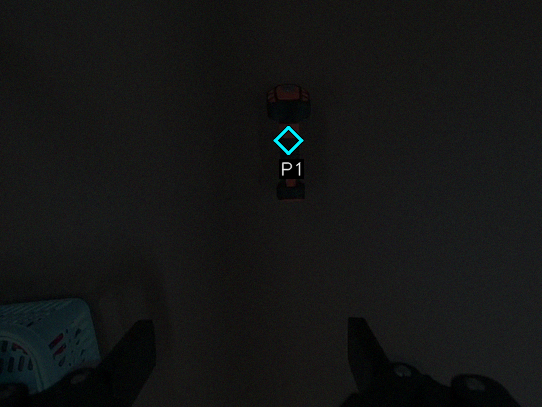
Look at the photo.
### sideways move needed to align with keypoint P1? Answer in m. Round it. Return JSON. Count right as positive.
{"right_m": 0.03}

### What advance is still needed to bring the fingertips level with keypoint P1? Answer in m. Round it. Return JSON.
{"value_m": 0.38}

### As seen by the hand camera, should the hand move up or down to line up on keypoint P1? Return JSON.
{"value": "up"}

